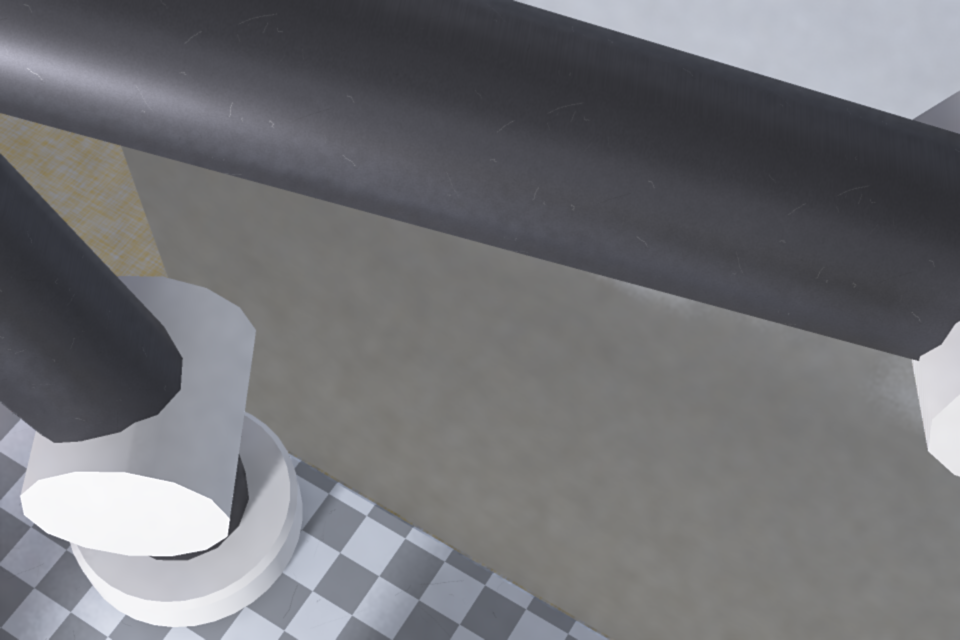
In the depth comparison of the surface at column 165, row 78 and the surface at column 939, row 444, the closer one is the surface at column 165, row 78.
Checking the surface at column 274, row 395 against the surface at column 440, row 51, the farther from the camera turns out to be the surface at column 274, row 395.
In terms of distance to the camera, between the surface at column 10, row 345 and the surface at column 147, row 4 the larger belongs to the surface at column 10, row 345.
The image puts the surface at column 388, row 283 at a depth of 1317 millimeters.
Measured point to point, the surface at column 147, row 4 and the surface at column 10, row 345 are 237 millimeters apart.
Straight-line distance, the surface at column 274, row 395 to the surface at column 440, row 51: 1386 millimeters.
